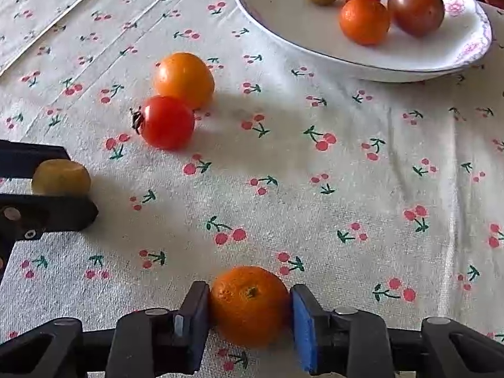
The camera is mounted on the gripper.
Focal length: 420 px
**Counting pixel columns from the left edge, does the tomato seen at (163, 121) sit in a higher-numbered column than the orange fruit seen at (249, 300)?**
no

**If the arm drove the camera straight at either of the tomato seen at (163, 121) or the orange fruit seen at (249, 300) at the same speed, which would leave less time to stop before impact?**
the orange fruit

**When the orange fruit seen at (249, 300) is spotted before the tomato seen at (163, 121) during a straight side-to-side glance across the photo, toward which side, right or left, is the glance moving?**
left

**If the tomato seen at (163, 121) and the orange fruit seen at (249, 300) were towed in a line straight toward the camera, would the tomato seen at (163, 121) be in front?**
no

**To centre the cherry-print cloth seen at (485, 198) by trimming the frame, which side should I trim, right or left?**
left

